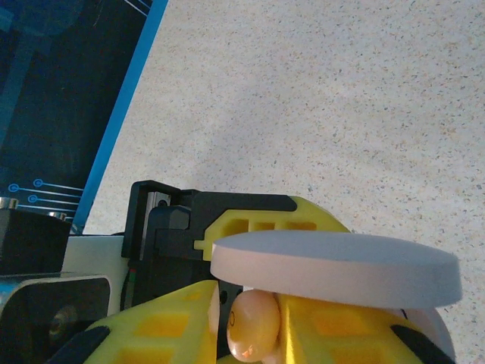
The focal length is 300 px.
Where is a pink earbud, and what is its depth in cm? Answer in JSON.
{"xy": [252, 324], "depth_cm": 8.3}
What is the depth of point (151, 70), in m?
0.61
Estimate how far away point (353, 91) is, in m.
0.36
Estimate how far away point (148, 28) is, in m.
0.65
